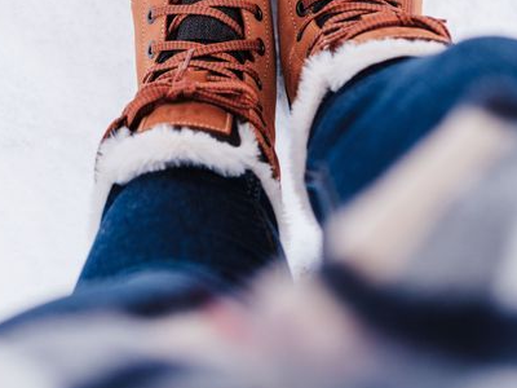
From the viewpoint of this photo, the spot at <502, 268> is 25.2 cm away.
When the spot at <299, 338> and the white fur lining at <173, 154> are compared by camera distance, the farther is the white fur lining at <173, 154>.
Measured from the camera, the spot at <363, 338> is 25.6 cm away.
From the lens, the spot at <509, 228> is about 25.4 cm away.
